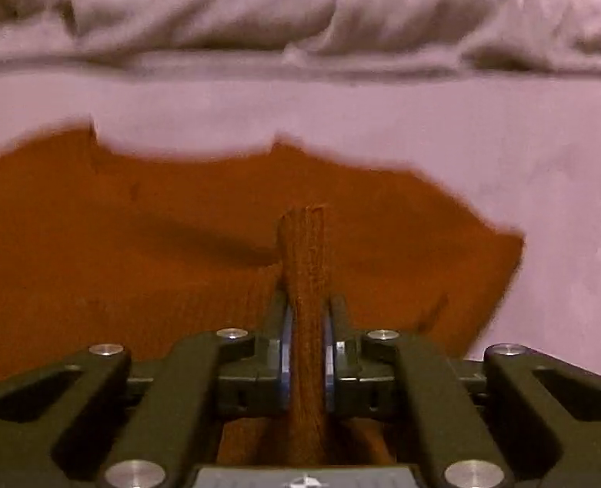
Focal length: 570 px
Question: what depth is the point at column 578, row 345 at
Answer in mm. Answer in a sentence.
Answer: The point at column 578, row 345 has a depth from the camera of 263 millimeters.

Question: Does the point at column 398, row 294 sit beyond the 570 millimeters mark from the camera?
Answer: No.

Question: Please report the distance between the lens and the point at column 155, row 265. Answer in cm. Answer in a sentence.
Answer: The point at column 155, row 265 sits 32.9 centimeters from the camera.

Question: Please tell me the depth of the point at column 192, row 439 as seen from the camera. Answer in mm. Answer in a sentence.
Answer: The distance between the lens and the point at column 192, row 439 is 70 millimeters.

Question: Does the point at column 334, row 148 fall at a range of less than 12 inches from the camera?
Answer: No.

